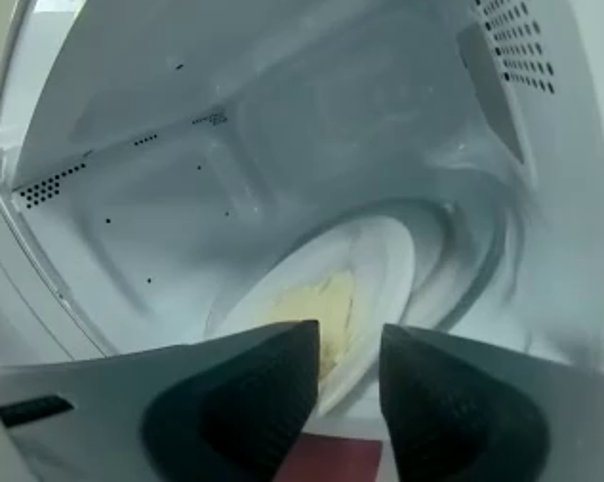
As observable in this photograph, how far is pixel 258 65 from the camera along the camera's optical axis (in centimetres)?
25.0

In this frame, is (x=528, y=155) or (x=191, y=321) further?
(x=191, y=321)

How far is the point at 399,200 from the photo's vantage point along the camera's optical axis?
0.883 feet

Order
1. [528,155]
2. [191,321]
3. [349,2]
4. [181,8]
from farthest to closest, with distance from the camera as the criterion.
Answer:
1. [191,321]
2. [349,2]
3. [181,8]
4. [528,155]

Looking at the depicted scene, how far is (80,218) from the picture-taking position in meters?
0.202

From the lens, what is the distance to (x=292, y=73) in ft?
0.903

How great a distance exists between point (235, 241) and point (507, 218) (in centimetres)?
27.8

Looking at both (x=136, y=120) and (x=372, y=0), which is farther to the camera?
(x=136, y=120)

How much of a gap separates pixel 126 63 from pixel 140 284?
7.03 inches

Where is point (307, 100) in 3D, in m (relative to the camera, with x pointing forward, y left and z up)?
(0.291, -0.003, 0.154)

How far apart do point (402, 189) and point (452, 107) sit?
3.94 inches

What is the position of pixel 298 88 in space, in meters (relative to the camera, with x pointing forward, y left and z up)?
(0.286, 0.008, 0.165)

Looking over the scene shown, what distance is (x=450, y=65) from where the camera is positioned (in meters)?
0.213

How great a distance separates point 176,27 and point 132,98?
76 mm

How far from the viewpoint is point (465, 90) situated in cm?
22.0

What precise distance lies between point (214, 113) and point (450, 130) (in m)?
0.273

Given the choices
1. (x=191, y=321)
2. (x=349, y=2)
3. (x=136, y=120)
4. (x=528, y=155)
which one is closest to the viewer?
(x=528, y=155)

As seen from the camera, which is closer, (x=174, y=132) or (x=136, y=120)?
(x=136, y=120)

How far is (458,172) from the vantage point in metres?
0.247

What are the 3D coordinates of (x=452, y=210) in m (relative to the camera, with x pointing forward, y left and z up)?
(0.204, -0.117, 0.020)

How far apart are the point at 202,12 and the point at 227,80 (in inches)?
5.37

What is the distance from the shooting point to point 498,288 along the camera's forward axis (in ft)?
0.408

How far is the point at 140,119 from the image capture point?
21.9 centimetres
